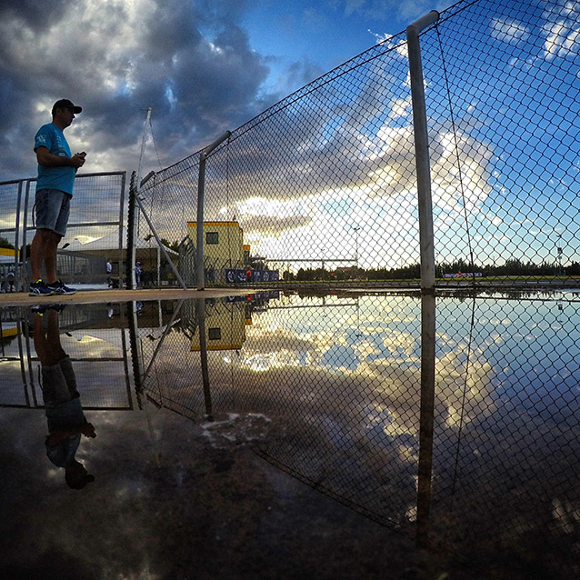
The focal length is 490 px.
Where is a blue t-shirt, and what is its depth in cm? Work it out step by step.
Location: (57, 149)
Opposite edges: (48, 123), (60, 190)
Span in pixels = √((60 − 48)² + (190 − 123)²) = 68 px
True span ≈ 61.6 cm
Depth = focal length × true span / span in pixels = 490 × 61.6 / 68 = 443.9 cm
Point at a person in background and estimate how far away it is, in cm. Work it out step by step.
Location: (53, 195)
Opposite edges: (44, 294), (62, 99)
Span in pixels = √((62 − 44)² + (294 − 99)²) = 196 px
True span ≈ 176.2 cm
Depth = focal length × true span / span in pixels = 490 × 176.2 / 196 = 440.5 cm
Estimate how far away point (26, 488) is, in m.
1.38
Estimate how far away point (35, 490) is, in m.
1.38
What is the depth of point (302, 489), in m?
1.39
